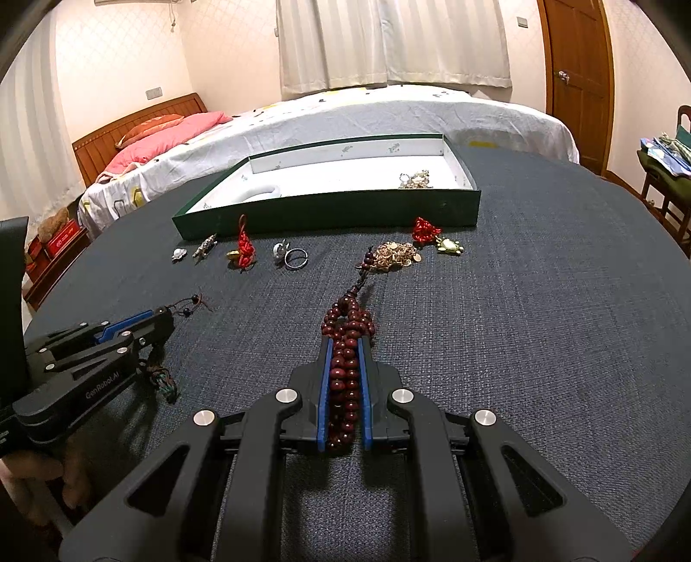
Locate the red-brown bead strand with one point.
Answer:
(346, 342)

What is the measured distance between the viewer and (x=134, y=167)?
86.1 centimetres

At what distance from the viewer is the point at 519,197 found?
24.6 cm

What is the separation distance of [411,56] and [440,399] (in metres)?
1.974

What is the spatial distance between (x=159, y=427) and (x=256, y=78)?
91.09 inches

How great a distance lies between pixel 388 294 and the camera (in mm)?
169

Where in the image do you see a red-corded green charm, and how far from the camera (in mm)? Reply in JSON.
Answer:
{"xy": [436, 235], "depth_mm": 198}

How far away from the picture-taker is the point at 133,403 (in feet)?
0.408

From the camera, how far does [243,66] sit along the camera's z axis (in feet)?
4.969

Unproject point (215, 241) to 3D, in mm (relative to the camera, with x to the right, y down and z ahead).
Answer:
(-140, -41, 262)

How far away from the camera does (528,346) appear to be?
12.0 cm

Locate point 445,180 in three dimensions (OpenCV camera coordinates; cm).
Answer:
(11.7, -11.7, 28.4)

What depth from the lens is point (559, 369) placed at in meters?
0.103

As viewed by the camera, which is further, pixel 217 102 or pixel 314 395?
pixel 217 102

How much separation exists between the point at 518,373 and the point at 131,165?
144.8 centimetres

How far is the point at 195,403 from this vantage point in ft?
0.411

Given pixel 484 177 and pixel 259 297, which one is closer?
pixel 259 297

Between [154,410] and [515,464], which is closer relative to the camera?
[515,464]

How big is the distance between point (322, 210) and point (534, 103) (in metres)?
2.201
